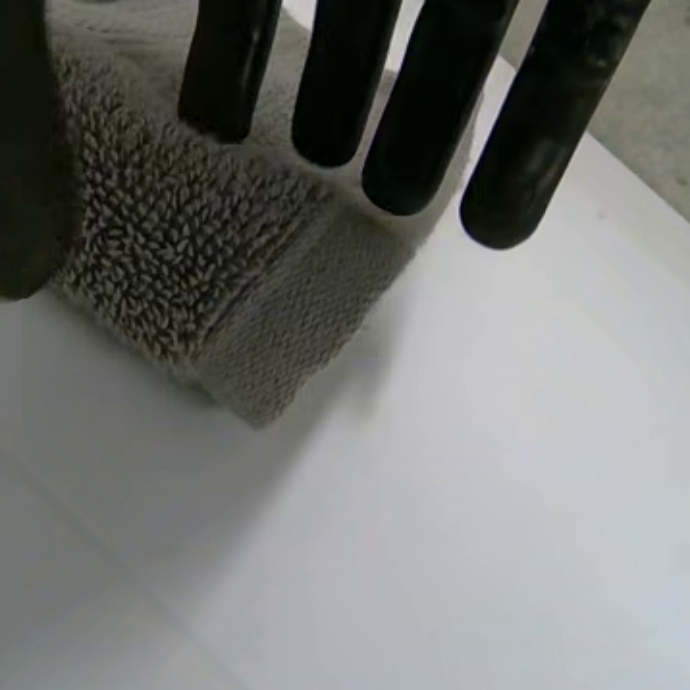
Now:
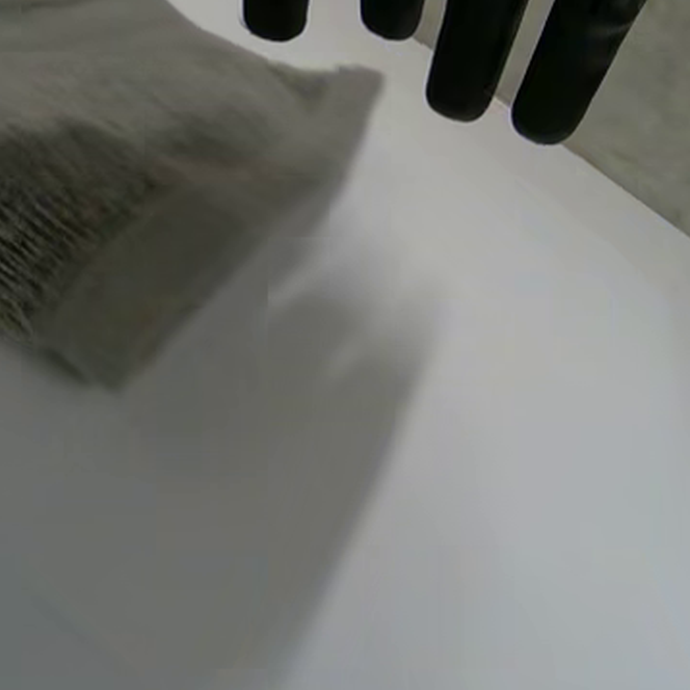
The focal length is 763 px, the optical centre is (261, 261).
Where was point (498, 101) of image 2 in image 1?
hidden
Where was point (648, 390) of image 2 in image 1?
out of view
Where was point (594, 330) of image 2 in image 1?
[678, 373]
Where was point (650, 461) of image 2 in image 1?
out of view
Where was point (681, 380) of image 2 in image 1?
out of view
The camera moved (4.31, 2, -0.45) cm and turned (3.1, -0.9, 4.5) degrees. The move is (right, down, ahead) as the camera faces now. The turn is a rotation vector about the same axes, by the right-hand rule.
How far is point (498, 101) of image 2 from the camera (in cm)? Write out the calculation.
Same point in image 1: hidden, so can't triangulate
Depth: about 56.2 cm
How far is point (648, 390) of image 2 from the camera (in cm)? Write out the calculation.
Same point in image 1: out of view, so can't triangulate
Depth: about 29.2 cm
